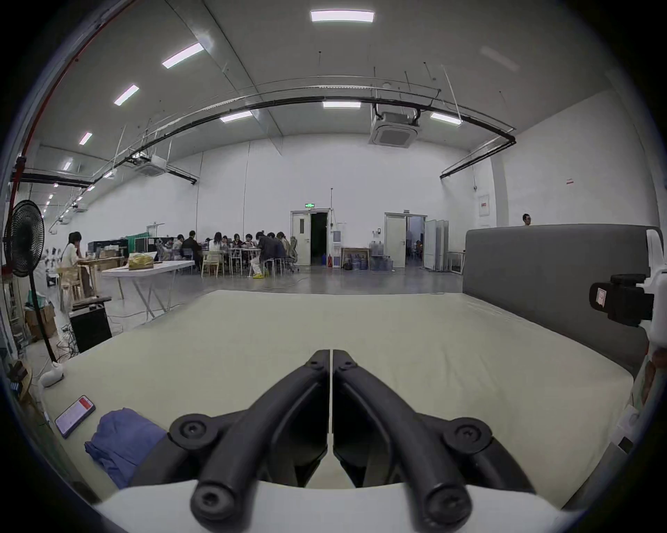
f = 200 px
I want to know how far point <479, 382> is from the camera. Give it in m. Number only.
0.38
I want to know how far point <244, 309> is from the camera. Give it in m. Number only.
1.02
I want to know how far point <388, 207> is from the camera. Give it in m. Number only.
7.16
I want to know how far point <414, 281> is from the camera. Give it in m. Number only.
4.85
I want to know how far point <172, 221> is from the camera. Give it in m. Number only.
7.11
